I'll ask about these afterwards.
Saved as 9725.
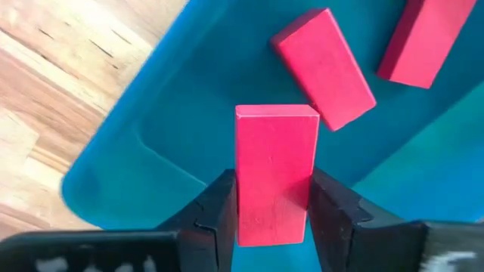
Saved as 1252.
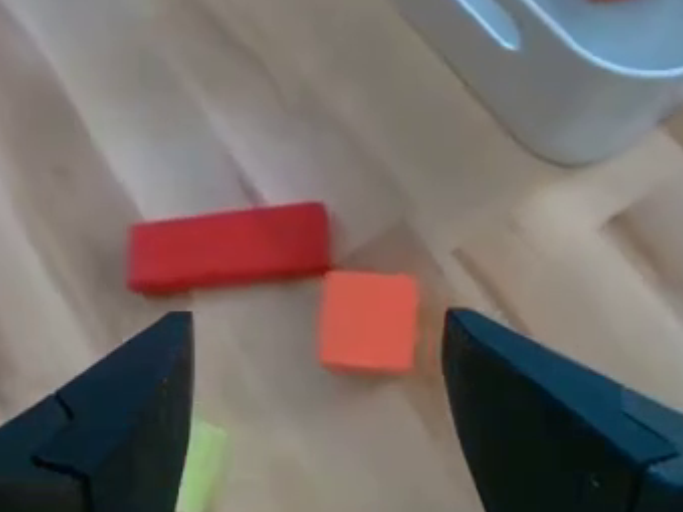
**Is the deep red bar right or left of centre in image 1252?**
Left

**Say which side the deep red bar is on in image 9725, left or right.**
Right

